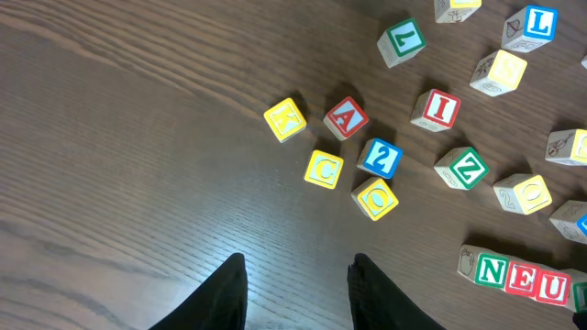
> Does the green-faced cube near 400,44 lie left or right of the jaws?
right
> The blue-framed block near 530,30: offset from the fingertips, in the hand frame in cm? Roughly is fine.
22 right / 6 up / 24 forward
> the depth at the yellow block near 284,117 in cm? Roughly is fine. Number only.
27
